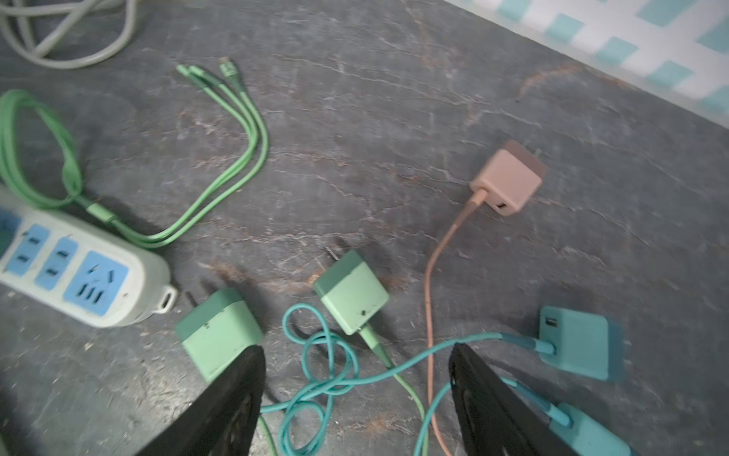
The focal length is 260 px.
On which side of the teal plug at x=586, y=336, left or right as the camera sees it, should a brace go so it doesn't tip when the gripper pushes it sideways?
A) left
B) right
B
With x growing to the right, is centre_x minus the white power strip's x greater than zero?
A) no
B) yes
B
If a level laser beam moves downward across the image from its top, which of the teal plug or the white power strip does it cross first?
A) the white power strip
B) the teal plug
A
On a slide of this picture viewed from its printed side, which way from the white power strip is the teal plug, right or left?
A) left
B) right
B
